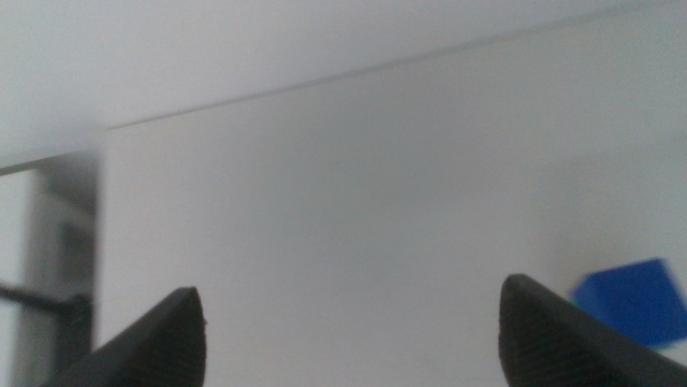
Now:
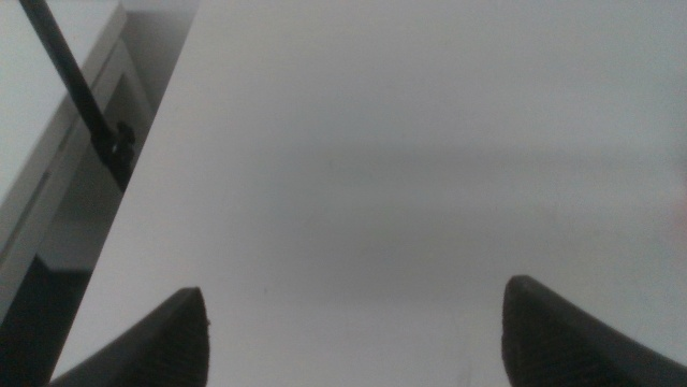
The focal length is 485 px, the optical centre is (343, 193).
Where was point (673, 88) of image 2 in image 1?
[540, 192]
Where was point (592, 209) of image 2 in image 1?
[458, 372]
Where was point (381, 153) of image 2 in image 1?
[277, 336]
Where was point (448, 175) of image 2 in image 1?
[336, 353]
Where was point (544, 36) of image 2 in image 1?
[419, 142]
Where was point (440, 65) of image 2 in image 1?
[322, 206]
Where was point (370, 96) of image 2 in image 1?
[261, 263]
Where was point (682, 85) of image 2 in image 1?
[549, 184]
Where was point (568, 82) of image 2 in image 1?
[440, 206]
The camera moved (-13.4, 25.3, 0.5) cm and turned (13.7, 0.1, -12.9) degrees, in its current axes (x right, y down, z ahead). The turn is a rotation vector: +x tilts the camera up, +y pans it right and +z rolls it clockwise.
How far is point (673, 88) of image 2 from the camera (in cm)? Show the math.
Same point in image 1: (540, 192)
Lens distortion: small
Without the rotation = (540, 192) rotated by (-13.7, -0.1, 12.9) degrees = (529, 356)
Disparity in y = 356 − 88 = 268 px
Pixels from centre = 356 − 193 = 163 px
Depth = (focal length × move down − pixels from centre × move ahead) / disparity = (485 × 25.3 − 163 × 0.5) / 268 = (12270.5 − 81.5) / 268 = 12189 / 268 = 45.5 cm
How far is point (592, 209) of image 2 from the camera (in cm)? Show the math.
Same point in image 1: (458, 372)
Lens distortion: small
Without the rotation = (458, 372) rotated by (-13.7, -0.1, 12.9) degrees = (410, 544)
Disparity in y = 544 − 209 = 335 px
Pixels from centre = 544 − 193 = 351 px
Depth = (focal length × move down − pixels from centre × move ahead) / disparity = (485 × 25.3 − 351 × 0.5) / 335 = (12270.5 − 175.5) / 335 = 12095 / 335 = 36.1 cm
